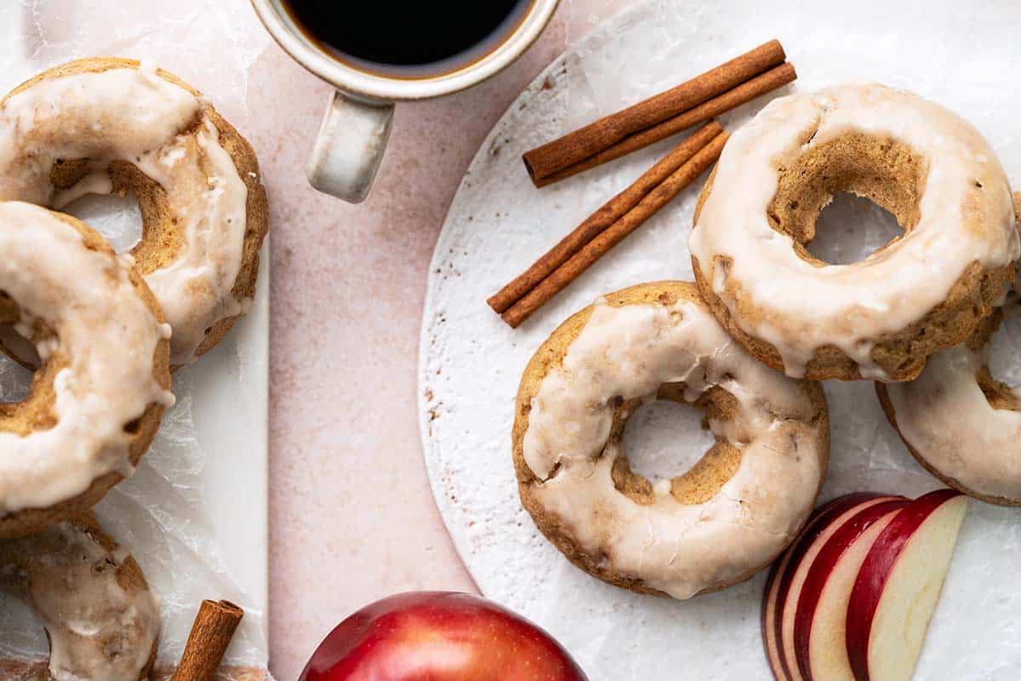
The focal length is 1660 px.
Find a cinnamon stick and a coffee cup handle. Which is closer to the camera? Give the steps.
Cinnamon stick: at (681, 122), depth: about 45.2 cm
Coffee cup handle: at (349, 147), depth: about 40.5 cm
Compare the depths: 40.5 < 45.2
Closer: coffee cup handle
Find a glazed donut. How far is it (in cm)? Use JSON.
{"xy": [693, 502], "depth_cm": 44.2}
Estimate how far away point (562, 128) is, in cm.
45.8
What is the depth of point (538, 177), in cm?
45.4
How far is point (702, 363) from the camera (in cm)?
43.4
